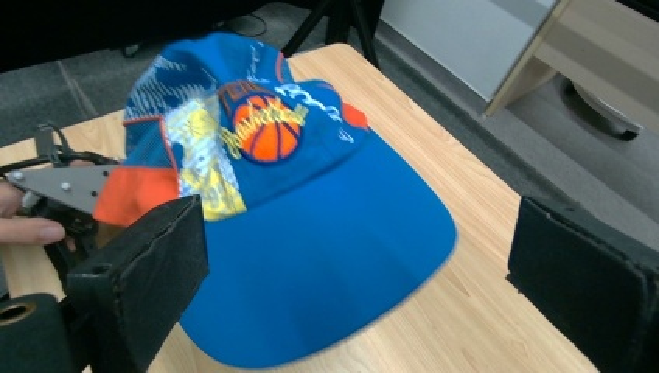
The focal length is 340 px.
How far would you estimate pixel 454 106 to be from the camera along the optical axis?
5.153 ft

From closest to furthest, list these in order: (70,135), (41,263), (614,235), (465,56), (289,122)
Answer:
(614,235) → (289,122) → (41,263) → (70,135) → (465,56)

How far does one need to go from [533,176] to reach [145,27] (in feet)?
5.64

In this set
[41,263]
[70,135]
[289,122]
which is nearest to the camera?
[289,122]

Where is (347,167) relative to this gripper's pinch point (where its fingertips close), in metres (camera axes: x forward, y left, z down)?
(0.072, -0.001, -0.017)

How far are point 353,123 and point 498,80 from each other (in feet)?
4.82

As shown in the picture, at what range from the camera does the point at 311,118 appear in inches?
6.78

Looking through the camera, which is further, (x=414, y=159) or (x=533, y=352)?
(x=414, y=159)

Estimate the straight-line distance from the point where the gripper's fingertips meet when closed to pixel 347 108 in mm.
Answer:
115

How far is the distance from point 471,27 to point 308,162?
1.53 meters

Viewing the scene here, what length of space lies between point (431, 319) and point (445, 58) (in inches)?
58.06

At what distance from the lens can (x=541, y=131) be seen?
1553mm

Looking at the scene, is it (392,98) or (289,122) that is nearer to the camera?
(289,122)

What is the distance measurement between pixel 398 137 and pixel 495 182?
0.16m

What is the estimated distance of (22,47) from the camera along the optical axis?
1168mm

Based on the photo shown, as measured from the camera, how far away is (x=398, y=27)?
1.70 meters

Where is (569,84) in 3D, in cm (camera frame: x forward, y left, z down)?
(181.5, -130.4, -55.0)

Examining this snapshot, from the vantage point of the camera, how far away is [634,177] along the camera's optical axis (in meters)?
1.45

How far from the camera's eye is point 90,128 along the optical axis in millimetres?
474

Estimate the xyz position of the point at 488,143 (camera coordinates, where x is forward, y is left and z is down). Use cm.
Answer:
(145.5, -69.1, -18.3)

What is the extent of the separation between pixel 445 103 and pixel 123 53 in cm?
145.9

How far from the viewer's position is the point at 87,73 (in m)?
1.39

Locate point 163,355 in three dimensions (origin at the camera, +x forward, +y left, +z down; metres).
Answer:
(0.327, 0.160, 0.165)

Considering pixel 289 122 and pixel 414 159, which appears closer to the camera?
pixel 289 122

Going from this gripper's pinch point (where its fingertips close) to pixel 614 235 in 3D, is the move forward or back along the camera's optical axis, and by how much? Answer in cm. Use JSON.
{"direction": "back", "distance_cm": 4.5}

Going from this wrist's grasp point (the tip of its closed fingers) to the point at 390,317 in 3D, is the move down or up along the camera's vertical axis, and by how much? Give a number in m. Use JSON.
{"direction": "down", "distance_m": 0.140}

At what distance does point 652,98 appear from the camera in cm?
108.5
